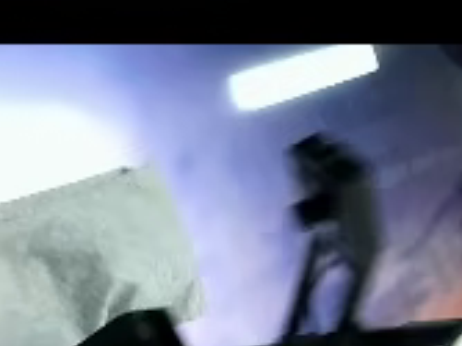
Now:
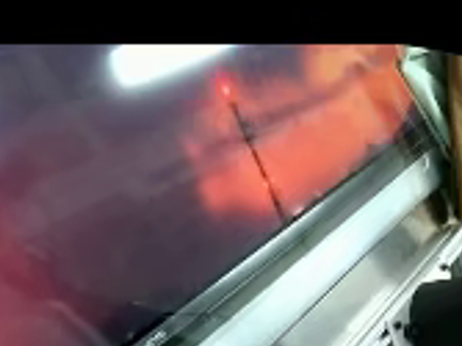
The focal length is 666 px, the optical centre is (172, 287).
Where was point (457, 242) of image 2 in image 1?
out of view
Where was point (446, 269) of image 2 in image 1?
out of view
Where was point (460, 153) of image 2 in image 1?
out of view
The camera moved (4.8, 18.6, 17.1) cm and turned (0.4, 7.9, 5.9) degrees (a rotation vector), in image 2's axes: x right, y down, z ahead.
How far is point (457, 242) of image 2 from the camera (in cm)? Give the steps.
Match in image 1: out of view, so can't triangulate
Depth ≈ 75.0 cm
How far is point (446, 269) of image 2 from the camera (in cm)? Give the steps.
Match in image 1: out of view, so can't triangulate
Depth ≈ 71.3 cm
